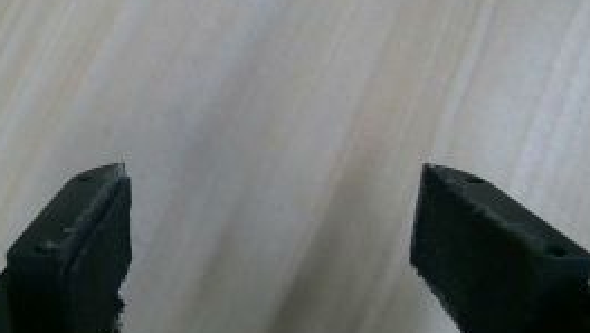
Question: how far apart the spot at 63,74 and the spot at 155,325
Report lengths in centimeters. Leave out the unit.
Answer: 8.3

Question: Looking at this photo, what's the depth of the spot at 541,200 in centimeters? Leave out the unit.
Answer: 14.2

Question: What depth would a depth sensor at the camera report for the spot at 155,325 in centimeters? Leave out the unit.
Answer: 13.2

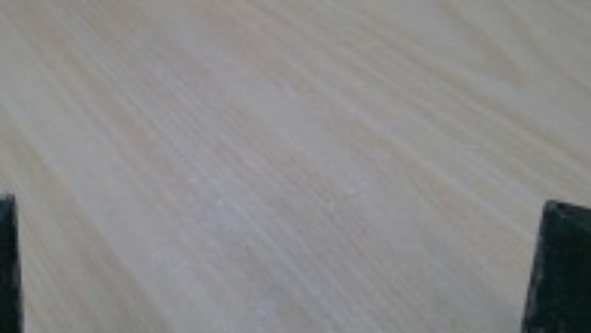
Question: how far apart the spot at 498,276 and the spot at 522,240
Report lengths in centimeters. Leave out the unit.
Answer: 1.3

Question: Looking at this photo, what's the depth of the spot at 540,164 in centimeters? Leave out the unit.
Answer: 18.4

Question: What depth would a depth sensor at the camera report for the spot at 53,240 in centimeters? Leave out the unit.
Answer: 15.5

